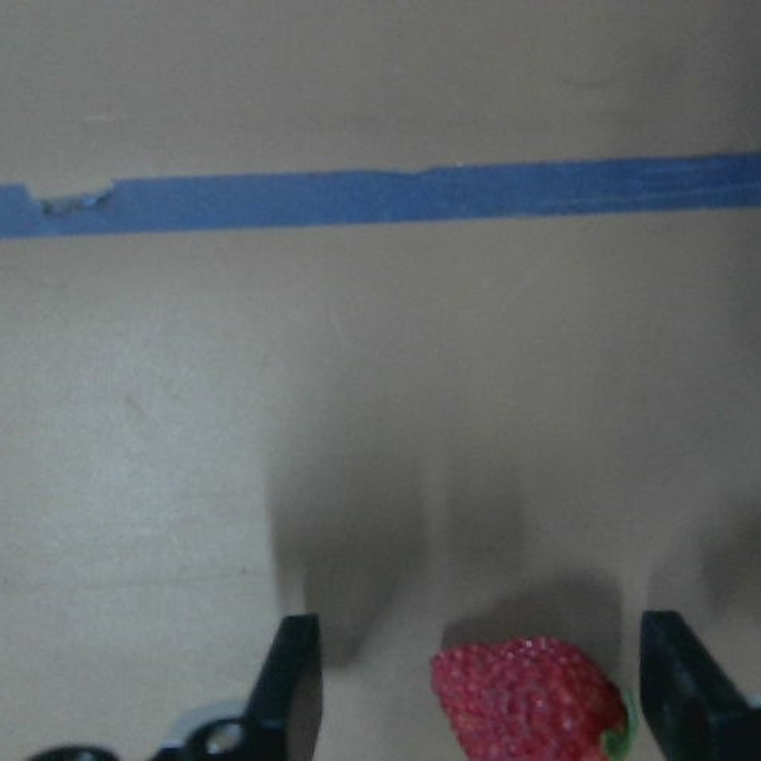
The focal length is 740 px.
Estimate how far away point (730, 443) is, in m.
0.149
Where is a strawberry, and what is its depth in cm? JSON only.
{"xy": [520, 698], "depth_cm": 13.4}
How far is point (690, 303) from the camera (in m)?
0.144
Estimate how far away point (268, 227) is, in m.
0.140
